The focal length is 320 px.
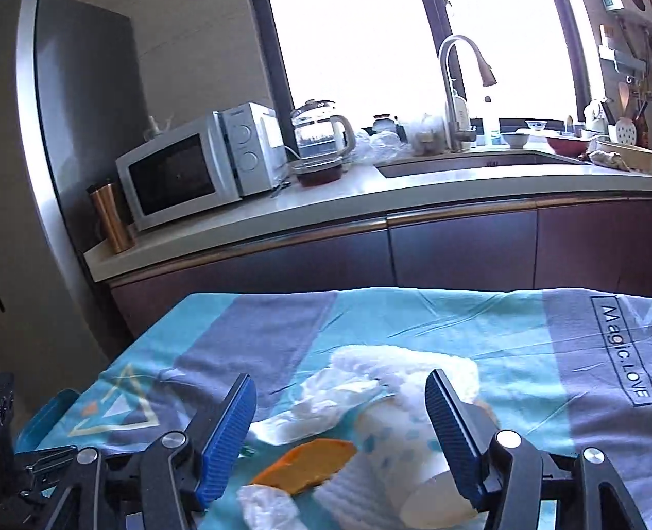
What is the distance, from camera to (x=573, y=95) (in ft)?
3.27

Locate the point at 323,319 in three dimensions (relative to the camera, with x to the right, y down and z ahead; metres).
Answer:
(-0.003, 0.065, 0.373)

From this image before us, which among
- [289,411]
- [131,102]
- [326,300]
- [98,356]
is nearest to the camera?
[289,411]

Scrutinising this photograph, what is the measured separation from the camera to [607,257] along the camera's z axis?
1.919 feet

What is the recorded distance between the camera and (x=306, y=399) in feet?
0.74

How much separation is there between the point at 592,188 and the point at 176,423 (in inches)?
34.87

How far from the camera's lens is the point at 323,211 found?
1.990 ft

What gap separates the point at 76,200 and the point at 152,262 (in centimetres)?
33.0

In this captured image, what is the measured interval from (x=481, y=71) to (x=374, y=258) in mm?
642

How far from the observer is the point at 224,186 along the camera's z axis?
0.76 metres

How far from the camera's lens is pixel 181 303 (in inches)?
20.21

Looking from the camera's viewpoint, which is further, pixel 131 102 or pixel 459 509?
pixel 131 102

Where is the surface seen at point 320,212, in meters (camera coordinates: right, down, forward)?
(-0.012, -0.101, 0.608)

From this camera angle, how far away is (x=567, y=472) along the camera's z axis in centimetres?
5.3

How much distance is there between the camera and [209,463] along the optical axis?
6.7cm

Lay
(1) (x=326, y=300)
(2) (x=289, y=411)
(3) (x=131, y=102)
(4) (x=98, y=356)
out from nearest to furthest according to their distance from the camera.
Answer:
(2) (x=289, y=411) → (1) (x=326, y=300) → (4) (x=98, y=356) → (3) (x=131, y=102)

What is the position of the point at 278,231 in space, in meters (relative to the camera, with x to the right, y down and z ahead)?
(-0.095, -0.068, 0.632)

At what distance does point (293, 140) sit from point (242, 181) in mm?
373

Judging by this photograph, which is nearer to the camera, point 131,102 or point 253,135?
point 253,135

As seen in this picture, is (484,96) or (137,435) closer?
(137,435)

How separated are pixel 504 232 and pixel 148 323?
35.16 inches

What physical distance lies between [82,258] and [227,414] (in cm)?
85.3

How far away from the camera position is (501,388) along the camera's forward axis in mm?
220
